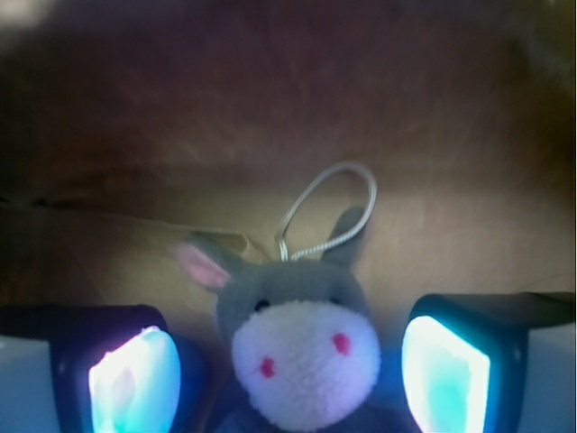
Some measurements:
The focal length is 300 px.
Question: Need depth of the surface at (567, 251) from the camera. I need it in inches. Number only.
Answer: 3.7

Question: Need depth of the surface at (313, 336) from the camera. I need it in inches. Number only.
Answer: 2.3

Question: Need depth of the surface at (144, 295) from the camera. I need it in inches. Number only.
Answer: 3.9

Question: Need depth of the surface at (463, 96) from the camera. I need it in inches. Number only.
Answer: 3.1

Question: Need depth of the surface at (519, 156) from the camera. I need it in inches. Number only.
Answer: 3.6

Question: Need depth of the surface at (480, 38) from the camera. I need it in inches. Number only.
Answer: 2.4

